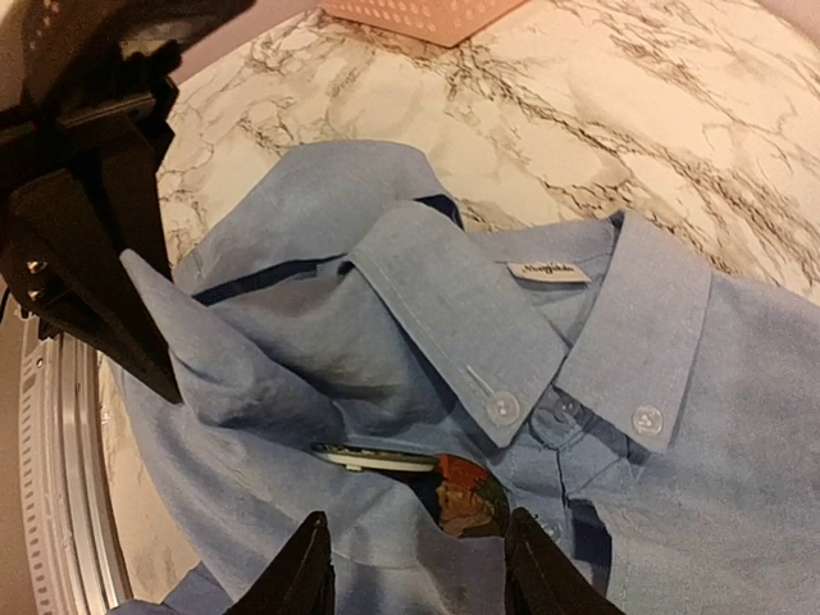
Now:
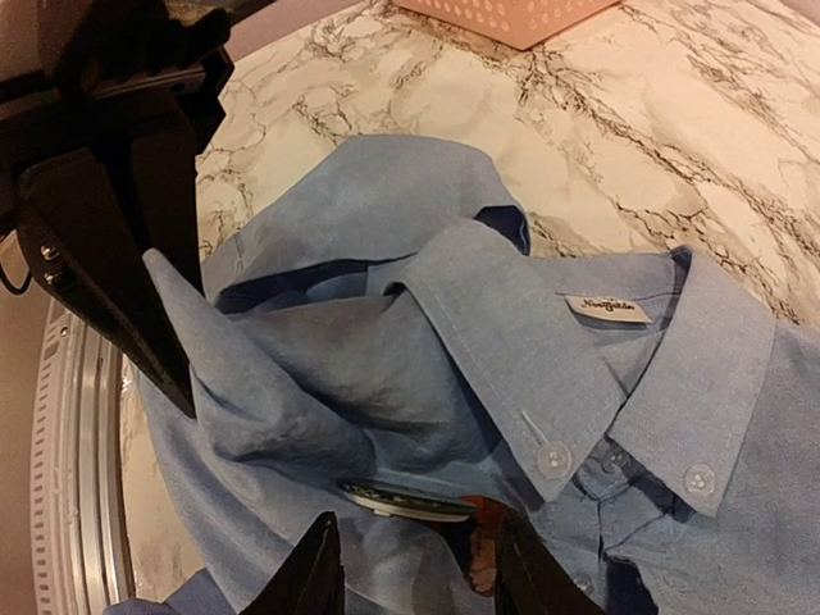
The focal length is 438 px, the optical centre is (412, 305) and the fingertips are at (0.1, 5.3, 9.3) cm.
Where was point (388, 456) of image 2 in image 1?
[355, 423]
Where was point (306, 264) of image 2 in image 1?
[259, 269]
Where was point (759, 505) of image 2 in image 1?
[710, 441]
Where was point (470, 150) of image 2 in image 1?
[404, 148]
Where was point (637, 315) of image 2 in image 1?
[576, 276]
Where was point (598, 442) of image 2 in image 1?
[546, 391]
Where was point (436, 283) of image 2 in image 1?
[380, 259]
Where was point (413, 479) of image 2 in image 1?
[381, 442]
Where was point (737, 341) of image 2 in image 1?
[673, 291]
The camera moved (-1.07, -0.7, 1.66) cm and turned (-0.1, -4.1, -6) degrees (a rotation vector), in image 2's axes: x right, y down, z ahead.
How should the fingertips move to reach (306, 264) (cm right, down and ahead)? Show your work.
In image 1: (259, 269)
Lens distortion: small
Corrected for the turn = (259, 269) rotated by (0.1, 4.1, 6) degrees = (298, 255)
Parallax in y = 255 - 264 = -9 px, too small to triangulate
Estimated depth ≈ 21.2 cm
Right of the camera = (x - centre x) · depth / focal length = (306 - 412) · 21.2 / 438 = -5.1 cm
Down from the camera = (y - centre y) · depth / focal length = (264 - 305) · 21.2 / 438 = -2.0 cm
From the fingertips = (right, down, depth) - fingertips = (-5.1, -2.0, 21.2) - (0.1, 5.3, 9.3) = (-5.2, -7.3, 11.9) cm
Between the fingers? no
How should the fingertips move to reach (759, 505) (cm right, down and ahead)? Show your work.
In image 1: (710, 441)
Lens distortion: too large to triangulate
Estimated depth ≈ 10.4 cm
Right of the camera ≈ 11.7 cm
Down from the camera ≈ 6.7 cm
From the fingertips = (right, down, depth) - fingertips = (11.7, 6.7, 10.4) - (0.1, 5.3, 9.3) = (11.6, 1.4, 1.1) cm
Between the fingers? no
